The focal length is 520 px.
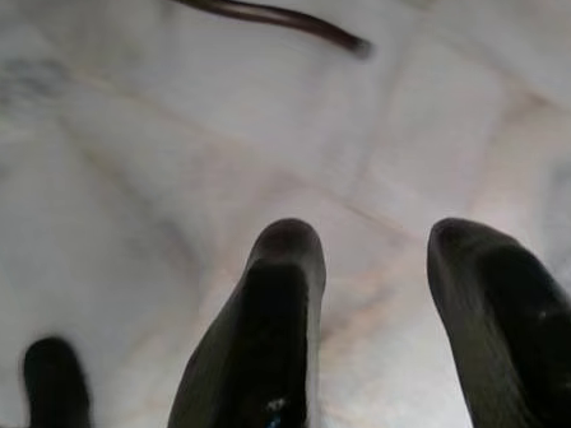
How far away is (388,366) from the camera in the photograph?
0.642m

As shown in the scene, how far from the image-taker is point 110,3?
2.648 feet

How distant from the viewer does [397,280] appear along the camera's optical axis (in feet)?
2.156

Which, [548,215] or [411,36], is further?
[411,36]

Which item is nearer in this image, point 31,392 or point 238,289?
point 238,289

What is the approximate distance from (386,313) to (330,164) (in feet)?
0.681

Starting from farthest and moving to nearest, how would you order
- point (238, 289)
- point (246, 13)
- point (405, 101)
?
point (405, 101)
point (246, 13)
point (238, 289)

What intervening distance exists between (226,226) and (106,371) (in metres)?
0.232

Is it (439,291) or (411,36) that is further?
(411,36)

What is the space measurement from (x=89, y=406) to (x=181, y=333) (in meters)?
0.141

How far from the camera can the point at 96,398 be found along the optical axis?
2.154 ft

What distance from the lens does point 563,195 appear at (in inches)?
26.13

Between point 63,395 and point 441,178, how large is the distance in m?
0.537

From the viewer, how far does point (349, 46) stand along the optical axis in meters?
0.691

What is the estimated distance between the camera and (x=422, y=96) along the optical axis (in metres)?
0.705

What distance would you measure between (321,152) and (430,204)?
160 mm

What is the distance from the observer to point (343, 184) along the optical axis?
68.0cm

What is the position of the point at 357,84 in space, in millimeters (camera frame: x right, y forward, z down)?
(101, 711, -181)

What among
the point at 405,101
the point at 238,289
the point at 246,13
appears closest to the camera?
the point at 238,289

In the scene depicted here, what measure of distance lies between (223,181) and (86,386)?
0.308m

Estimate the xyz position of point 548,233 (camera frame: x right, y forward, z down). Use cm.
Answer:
(34.7, 65.4, 2.6)

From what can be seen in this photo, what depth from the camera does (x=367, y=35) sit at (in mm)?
743

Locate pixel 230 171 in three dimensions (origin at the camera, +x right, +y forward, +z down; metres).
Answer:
(-0.073, 0.696, -0.057)
